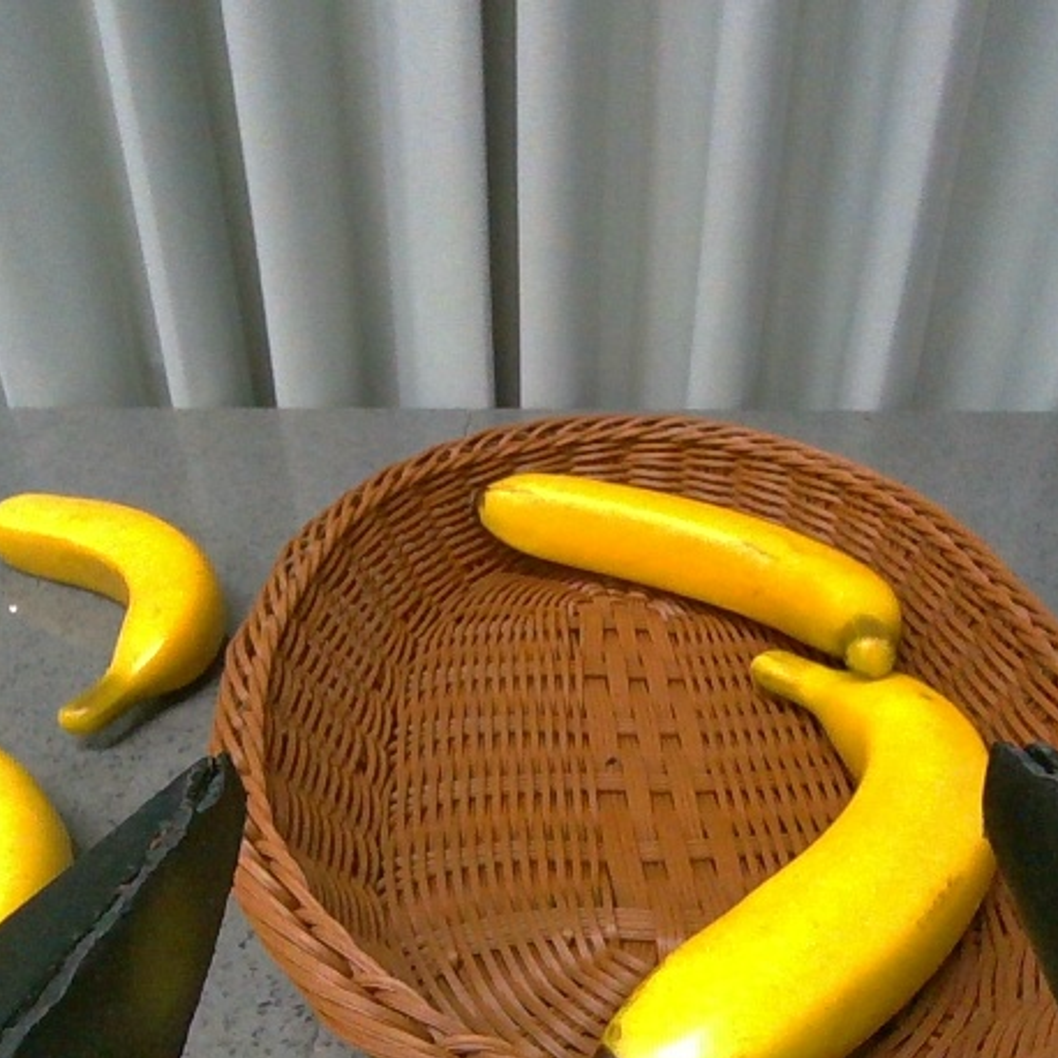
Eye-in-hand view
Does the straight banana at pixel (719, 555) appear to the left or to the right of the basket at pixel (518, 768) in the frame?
right
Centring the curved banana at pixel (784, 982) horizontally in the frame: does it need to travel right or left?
left
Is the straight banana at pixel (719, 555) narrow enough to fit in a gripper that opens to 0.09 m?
yep
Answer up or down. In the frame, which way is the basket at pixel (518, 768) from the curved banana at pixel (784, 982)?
up
